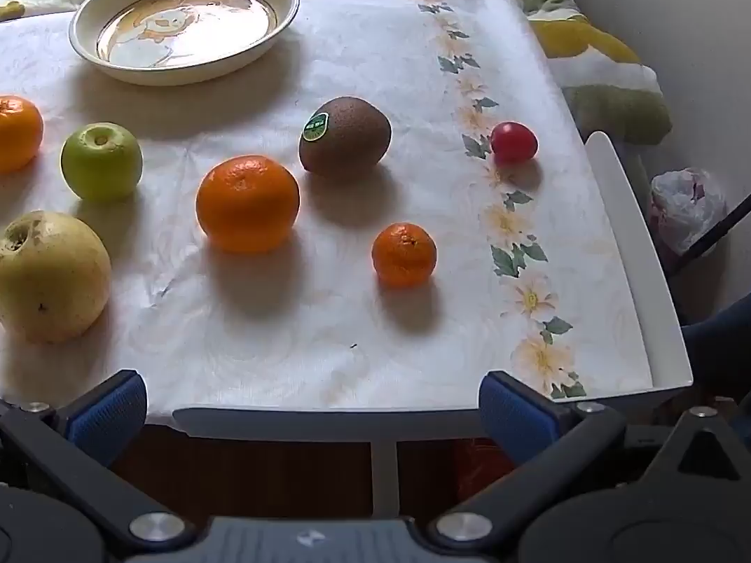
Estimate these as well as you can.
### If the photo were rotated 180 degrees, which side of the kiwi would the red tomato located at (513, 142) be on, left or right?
left

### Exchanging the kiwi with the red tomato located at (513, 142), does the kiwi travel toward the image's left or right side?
right

